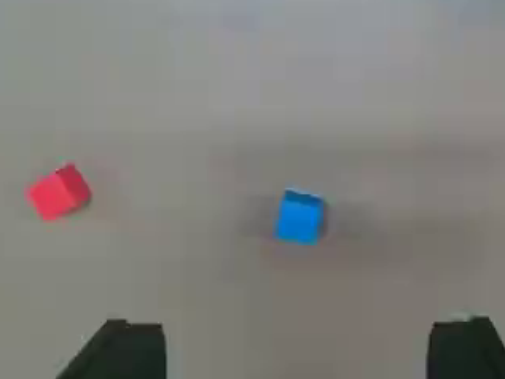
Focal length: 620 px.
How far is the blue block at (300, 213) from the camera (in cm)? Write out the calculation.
Real size ~ 4.2 cm
Edge pixels: (296, 240), (305, 193)
Size in the image = sqrt((305 - 296)**2 + (240 - 193)**2) = 48 px
Distance from the camera = focal length * real size / size in the image = 620 * 4.2 / 48 = 54.2 cm
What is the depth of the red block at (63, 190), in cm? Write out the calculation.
Real size ~ 4.6 cm
Edge pixels: (35, 207), (83, 180)
Size in the image = sqrt((83 - 35)**2 + (207 - 180)**2) = 55 px
Distance from the camera = focal length * real size / size in the image = 620 * 4.6 / 55 = 51.9 cm
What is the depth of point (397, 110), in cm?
55.8
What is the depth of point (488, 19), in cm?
54.4
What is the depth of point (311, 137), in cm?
56.2
